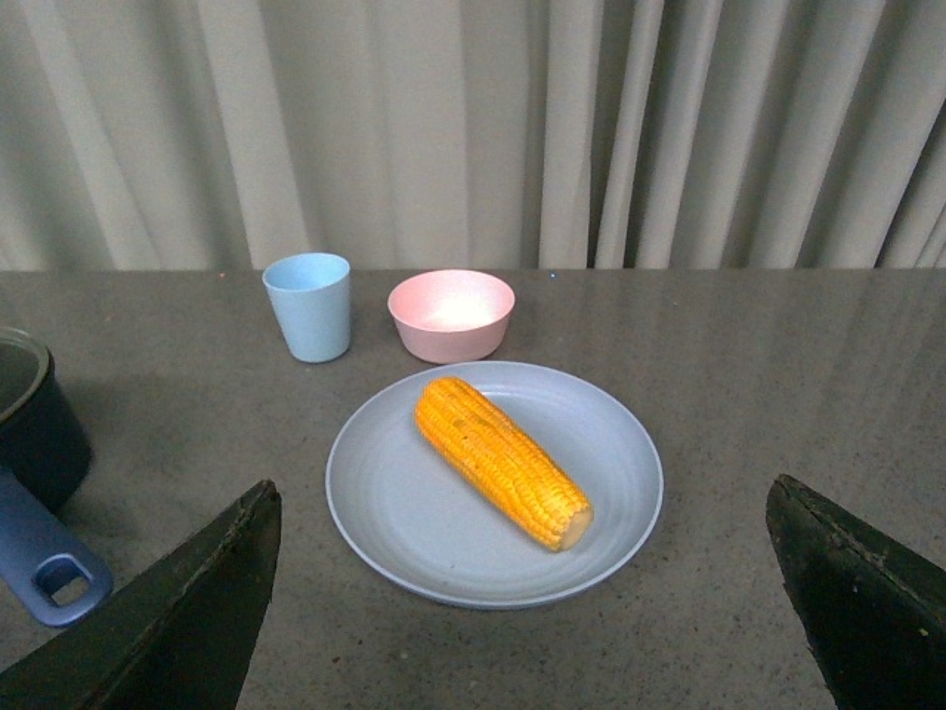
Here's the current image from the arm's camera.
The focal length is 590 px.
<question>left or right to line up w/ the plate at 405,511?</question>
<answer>left</answer>
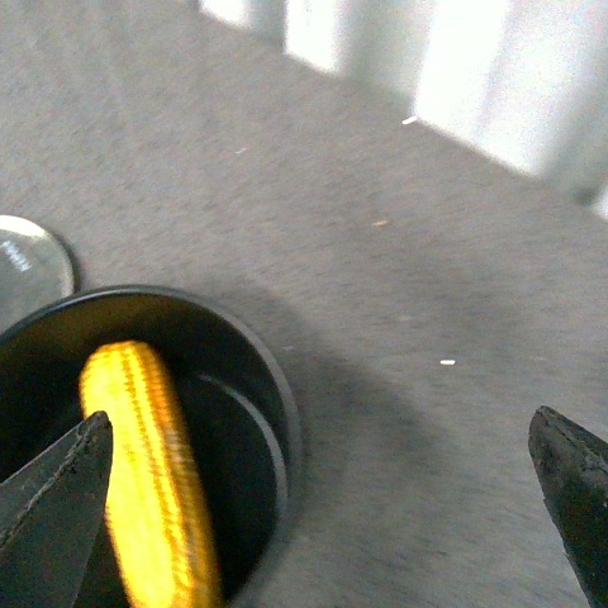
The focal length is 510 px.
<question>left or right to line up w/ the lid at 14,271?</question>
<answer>left</answer>
